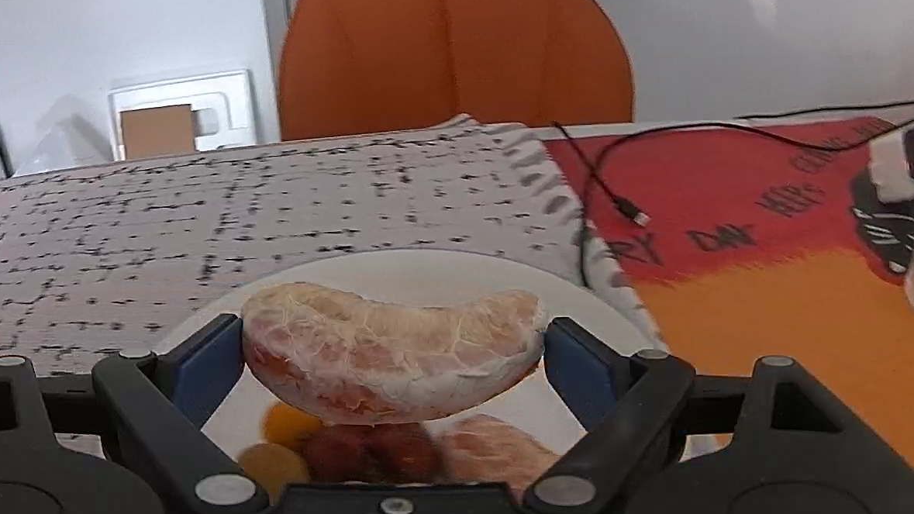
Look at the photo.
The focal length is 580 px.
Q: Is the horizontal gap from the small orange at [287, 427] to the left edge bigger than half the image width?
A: no
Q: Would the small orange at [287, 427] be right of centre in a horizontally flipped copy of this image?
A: yes
